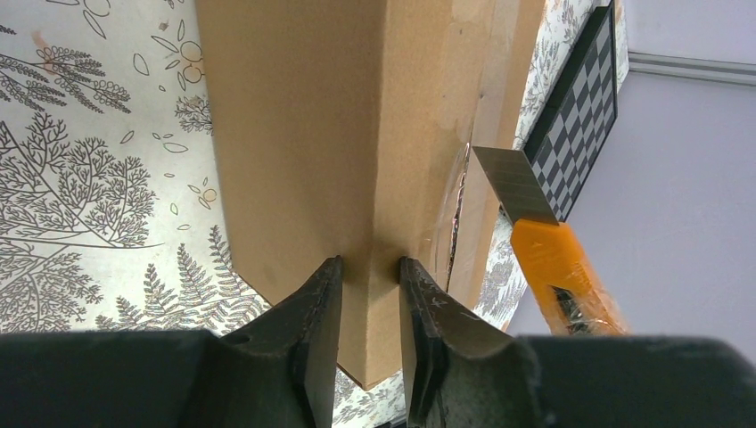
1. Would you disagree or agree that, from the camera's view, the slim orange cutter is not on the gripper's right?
disagree
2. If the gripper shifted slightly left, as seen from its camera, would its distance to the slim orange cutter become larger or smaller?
larger
